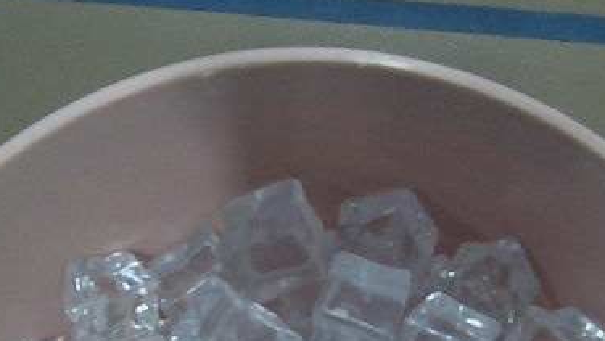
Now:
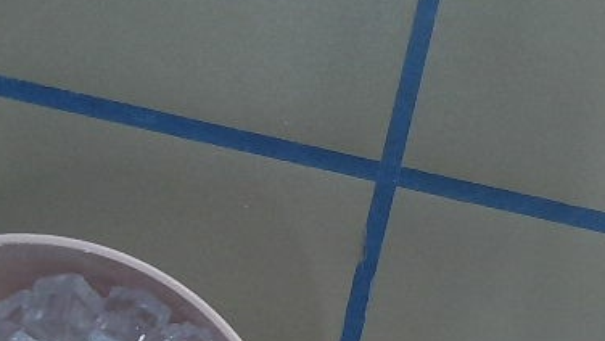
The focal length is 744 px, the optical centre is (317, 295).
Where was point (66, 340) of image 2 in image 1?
[286, 286]
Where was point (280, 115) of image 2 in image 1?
out of view
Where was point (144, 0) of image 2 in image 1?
out of view
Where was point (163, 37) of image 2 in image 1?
out of view
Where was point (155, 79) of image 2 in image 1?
out of view
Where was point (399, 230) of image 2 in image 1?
out of view
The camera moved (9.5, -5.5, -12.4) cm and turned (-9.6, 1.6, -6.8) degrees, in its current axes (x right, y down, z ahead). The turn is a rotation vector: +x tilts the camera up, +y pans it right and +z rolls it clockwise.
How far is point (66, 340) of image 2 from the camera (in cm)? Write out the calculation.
In image 1: (286, 286)
Lens distortion: small
Without the rotation = (286, 286) rotated by (9.6, -1.6, 6.8) degrees = (273, 155)
Disparity in x = 273 - 66 = 207 px
Pixels from centre = 273 - 317 = -44 px
Depth = (focal length × move right - pixels from centre × move ahead) / disparity = (744 × 9.5 - (-44) × (-12.4)) / 207 = (7068 - 545.6) / 207 = 6522.4 / 207 = 31.5 cm
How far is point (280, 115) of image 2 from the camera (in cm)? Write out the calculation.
In image 1: out of view, so can't triangulate
Estimated depth ≈ 36.4 cm
